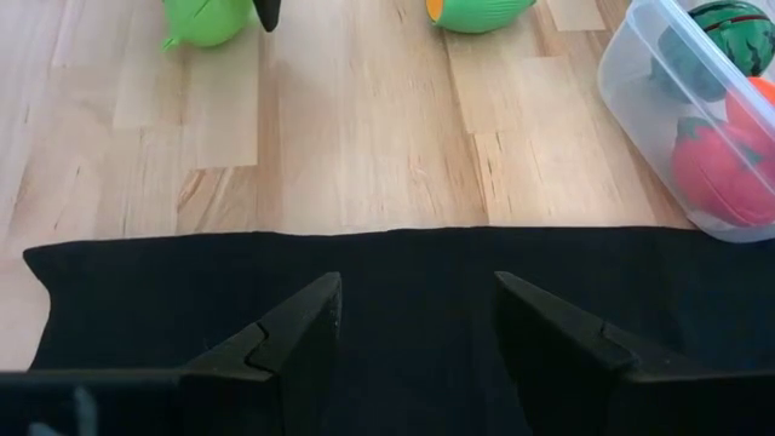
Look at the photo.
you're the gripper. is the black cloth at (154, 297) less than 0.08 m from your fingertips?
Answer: No.
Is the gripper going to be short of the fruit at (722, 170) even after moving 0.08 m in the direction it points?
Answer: Yes.
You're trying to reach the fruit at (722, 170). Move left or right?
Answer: right
